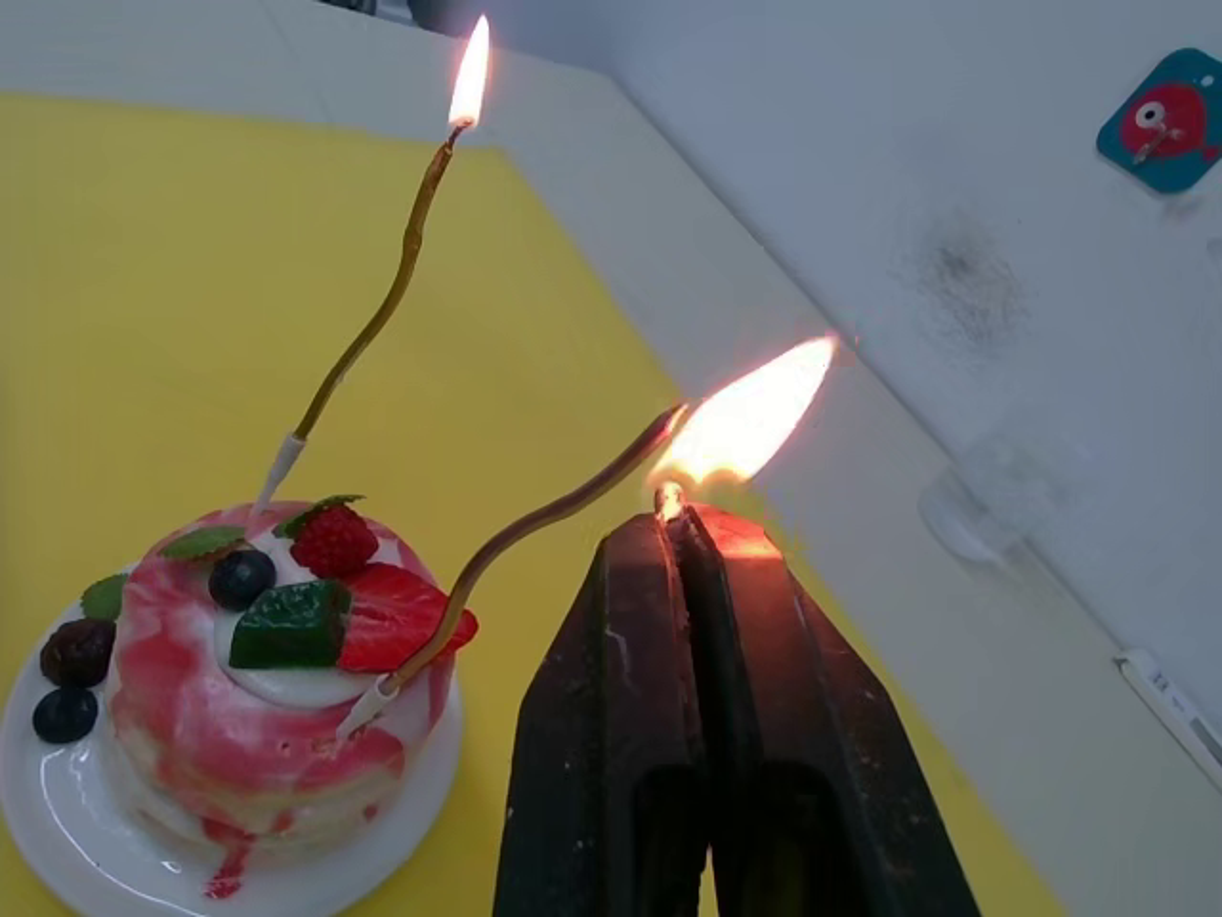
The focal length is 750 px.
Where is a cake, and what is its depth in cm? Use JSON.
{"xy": [256, 625], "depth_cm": 16.8}
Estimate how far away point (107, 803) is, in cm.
19.0
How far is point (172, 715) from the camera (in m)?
0.165
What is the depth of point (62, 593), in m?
0.230
